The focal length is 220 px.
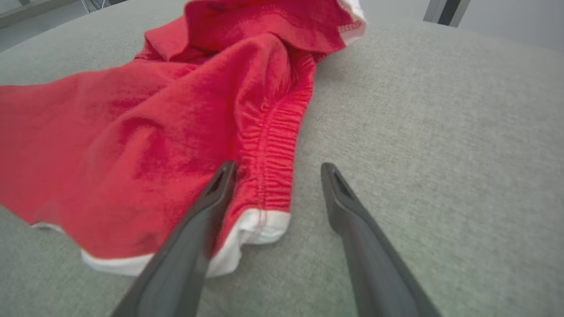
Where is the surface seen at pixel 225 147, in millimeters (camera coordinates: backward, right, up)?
(-109, -28, 4)

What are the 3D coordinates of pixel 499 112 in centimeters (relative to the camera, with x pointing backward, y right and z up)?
(-13.4, 14.2, 2.8)

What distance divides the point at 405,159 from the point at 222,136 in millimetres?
96

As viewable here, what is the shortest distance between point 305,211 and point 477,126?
0.390 ft

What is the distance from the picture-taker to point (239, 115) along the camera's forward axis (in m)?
0.105

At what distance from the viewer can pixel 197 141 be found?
103 mm

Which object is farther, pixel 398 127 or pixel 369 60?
pixel 369 60

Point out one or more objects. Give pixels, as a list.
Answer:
- garment [176,109]

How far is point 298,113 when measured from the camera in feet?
0.387

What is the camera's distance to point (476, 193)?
3.94 inches

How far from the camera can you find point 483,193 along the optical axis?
0.328 ft

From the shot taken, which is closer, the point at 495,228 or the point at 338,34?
the point at 495,228

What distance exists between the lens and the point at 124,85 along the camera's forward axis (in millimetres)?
116

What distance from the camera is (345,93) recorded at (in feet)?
0.493

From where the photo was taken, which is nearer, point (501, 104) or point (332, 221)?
point (332, 221)

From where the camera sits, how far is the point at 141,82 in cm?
11.5

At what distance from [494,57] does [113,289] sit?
320 mm

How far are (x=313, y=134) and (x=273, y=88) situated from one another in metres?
0.035
